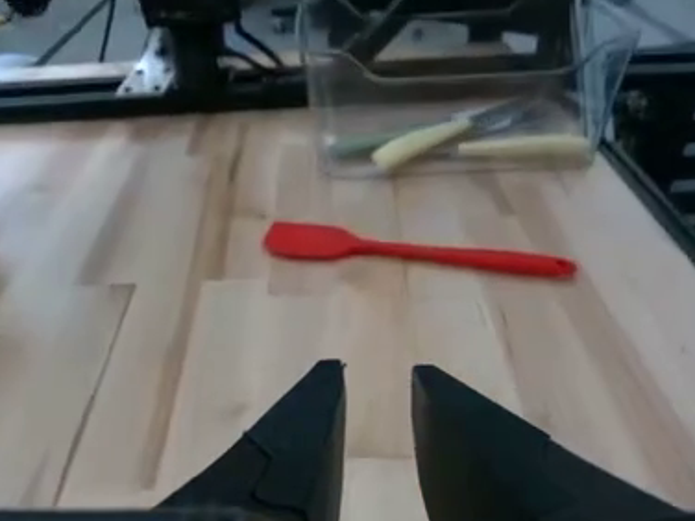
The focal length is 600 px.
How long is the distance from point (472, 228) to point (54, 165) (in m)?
0.388

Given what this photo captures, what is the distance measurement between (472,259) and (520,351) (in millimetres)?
83

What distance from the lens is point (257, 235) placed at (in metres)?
0.451

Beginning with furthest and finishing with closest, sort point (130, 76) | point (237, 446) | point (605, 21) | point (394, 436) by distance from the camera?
point (130, 76) → point (605, 21) → point (394, 436) → point (237, 446)

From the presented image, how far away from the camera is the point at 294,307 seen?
1.255 feet

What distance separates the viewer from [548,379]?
1.068ft

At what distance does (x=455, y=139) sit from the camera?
1.756ft

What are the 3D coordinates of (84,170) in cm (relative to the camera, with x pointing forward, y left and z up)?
(54.5, 24.3, 8.3)

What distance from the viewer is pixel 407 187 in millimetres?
499

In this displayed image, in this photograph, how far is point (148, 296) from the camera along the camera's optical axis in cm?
39.5

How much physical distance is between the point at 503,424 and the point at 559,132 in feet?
1.665

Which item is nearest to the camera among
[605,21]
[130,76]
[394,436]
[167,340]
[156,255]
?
[394,436]

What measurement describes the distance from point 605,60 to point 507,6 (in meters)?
0.172

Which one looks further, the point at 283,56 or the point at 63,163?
the point at 283,56

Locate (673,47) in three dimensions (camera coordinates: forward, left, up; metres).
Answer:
(0.668, -0.353, 0.231)

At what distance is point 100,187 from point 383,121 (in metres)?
0.259

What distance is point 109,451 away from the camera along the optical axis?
292 millimetres

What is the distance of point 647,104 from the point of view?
64.4 centimetres

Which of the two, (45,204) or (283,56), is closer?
(45,204)

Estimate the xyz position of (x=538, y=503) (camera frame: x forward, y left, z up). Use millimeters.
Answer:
(60, -19, -24)

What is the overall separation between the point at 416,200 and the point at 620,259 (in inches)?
6.10

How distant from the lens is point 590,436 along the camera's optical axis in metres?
0.294

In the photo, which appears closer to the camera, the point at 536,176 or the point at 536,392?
the point at 536,392
